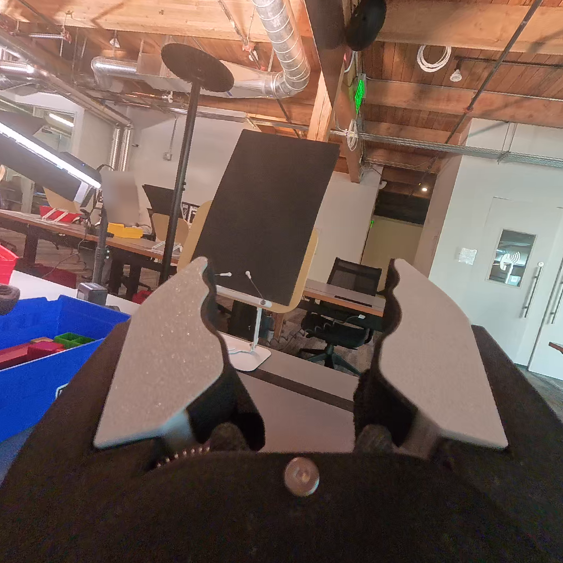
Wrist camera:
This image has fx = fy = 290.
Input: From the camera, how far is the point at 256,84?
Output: I'd say 11.0 feet.
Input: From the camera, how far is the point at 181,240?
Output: I'd say 7.9 feet.
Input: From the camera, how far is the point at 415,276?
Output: I'd say 0.4 feet.
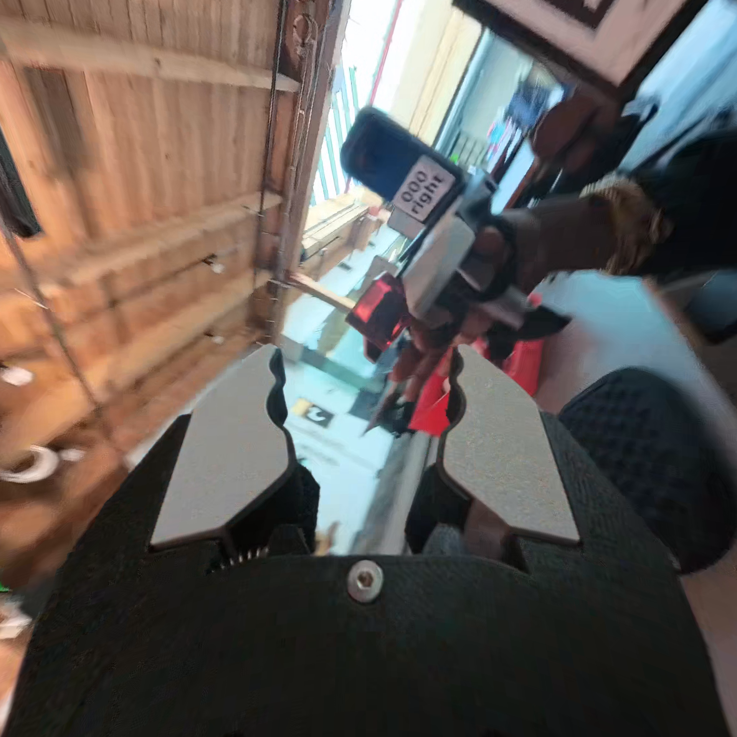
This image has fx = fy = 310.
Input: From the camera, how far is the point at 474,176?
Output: I'd say 0.6 feet.
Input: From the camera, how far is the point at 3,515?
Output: I'd say 9.9 feet.
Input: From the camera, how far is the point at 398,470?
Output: I'd say 13.9 feet.
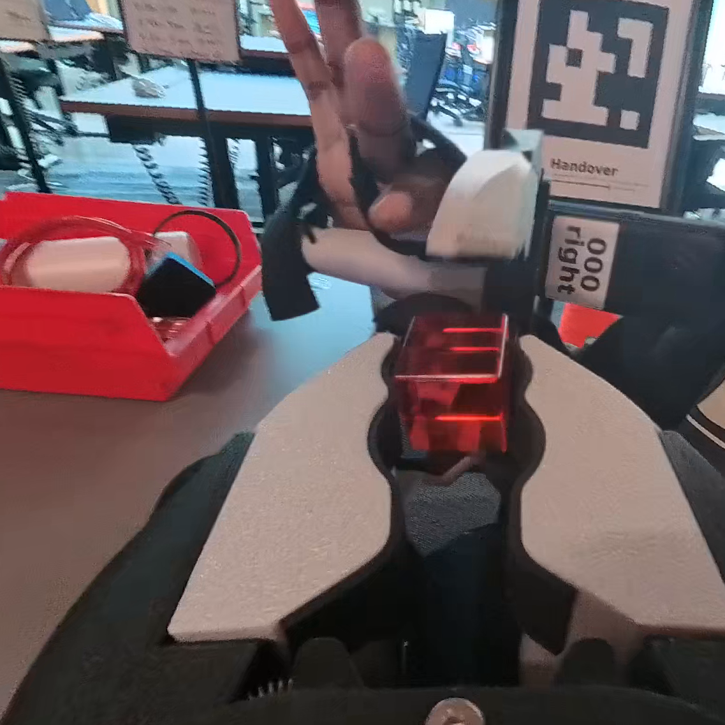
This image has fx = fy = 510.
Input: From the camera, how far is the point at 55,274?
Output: I'd say 1.7 feet.
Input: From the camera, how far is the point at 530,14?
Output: I'd say 1.8 feet.
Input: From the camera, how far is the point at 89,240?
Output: I'd say 1.8 feet.
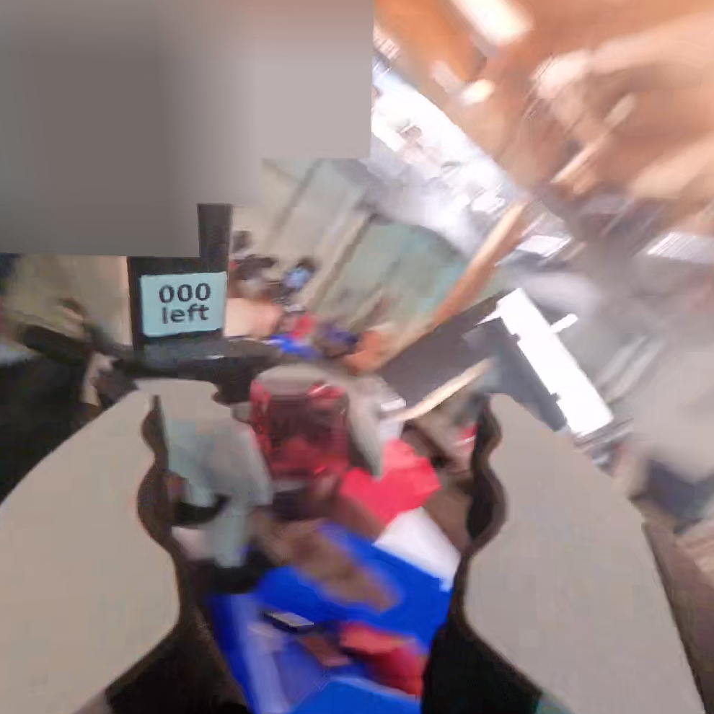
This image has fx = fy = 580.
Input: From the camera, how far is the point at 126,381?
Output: I'd say 0.7 feet.
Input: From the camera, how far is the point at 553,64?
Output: I'd say 14.3 feet.
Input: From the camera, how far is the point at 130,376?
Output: I'd say 0.7 feet.
